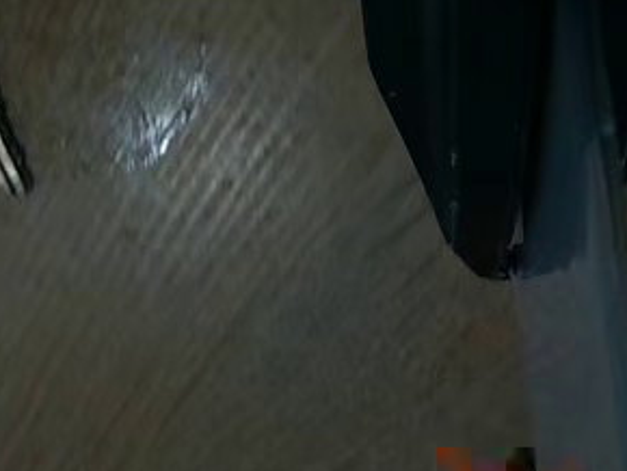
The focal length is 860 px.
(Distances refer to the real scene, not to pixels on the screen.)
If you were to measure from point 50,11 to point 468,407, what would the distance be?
13.0 cm

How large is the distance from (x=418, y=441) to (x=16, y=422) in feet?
0.407

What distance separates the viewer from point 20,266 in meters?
0.234

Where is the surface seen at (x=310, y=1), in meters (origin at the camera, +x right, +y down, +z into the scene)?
(0.000, -0.046, 0.179)

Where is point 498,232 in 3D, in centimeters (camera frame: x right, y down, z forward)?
(2.0, 0.0, 9.0)

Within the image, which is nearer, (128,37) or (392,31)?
(392,31)

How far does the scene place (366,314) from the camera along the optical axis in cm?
20.9

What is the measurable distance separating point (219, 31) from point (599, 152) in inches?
5.25

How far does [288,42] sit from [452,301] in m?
0.068

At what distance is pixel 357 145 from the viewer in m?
0.190

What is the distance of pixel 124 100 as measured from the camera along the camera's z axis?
20.2 cm

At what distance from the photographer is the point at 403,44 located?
0.249 feet

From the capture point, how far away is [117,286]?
22.8cm

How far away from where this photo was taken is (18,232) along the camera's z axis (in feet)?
0.752

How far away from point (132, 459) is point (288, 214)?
102 millimetres

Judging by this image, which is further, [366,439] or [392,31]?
[366,439]

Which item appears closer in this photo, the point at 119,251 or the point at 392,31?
the point at 392,31

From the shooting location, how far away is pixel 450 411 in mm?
215

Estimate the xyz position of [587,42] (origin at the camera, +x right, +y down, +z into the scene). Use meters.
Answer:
(0.021, -0.015, 0.067)

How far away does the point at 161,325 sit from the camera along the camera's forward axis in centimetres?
23.0

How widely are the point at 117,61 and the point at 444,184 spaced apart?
0.130m
